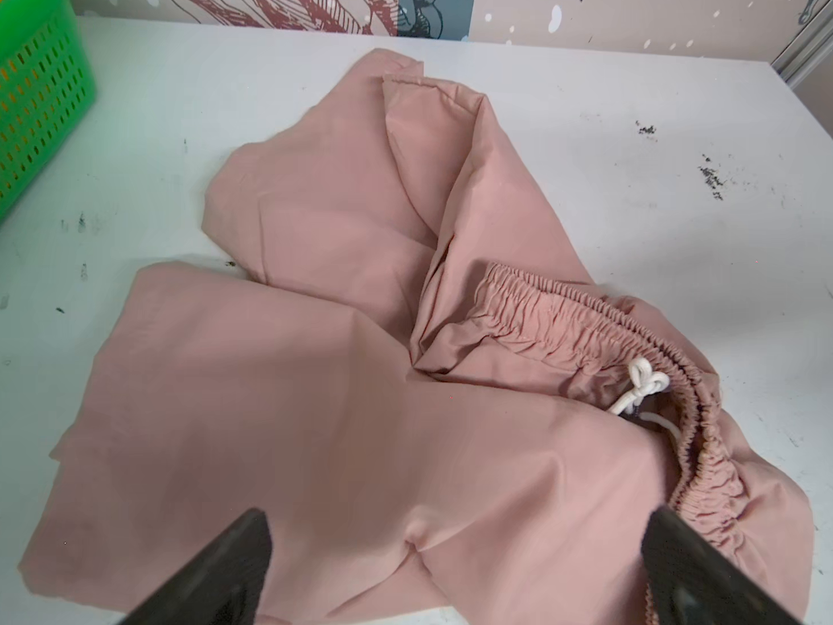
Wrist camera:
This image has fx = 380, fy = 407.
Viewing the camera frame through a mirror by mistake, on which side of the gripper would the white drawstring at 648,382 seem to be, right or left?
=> left
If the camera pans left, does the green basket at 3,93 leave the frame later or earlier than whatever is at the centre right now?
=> later
